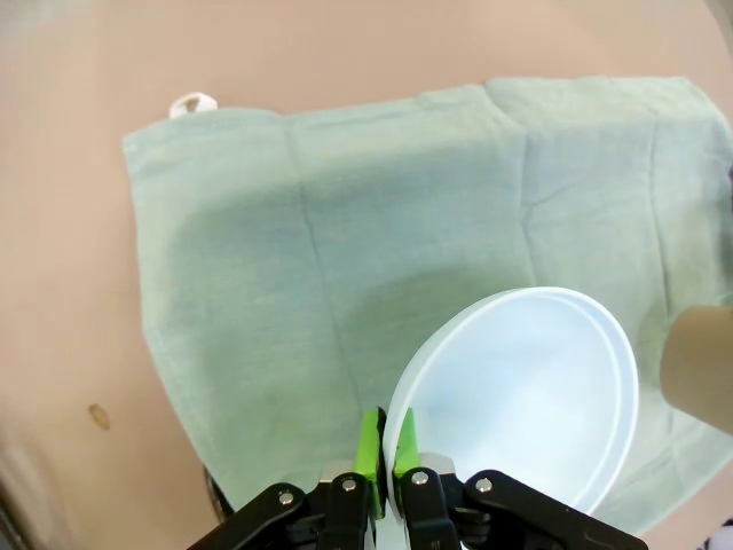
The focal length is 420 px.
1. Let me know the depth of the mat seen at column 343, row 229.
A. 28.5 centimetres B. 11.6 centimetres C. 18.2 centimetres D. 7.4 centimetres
C
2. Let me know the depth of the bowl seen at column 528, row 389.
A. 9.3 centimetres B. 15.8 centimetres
B
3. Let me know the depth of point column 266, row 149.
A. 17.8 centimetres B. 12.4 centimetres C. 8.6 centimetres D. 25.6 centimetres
A
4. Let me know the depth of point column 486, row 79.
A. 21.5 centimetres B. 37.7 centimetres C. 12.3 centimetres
A
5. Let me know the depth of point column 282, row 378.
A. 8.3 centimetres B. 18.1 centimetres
B
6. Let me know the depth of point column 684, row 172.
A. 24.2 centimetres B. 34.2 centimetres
A
